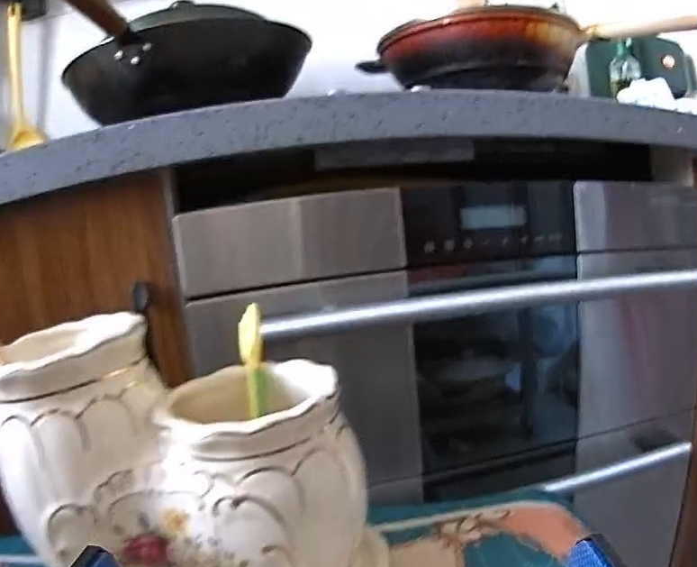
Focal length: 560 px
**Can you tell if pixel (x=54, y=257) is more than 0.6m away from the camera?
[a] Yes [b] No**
[b]

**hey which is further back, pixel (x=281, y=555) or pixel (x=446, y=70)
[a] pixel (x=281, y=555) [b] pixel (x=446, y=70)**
[b]

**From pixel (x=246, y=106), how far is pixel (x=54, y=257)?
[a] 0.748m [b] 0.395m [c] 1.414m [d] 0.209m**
[d]

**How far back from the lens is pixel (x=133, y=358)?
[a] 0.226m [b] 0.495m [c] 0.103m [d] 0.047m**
[a]

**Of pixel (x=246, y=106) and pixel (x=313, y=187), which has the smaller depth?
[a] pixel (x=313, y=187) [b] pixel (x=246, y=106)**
[b]

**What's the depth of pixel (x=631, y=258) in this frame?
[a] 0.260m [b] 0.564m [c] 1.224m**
[b]

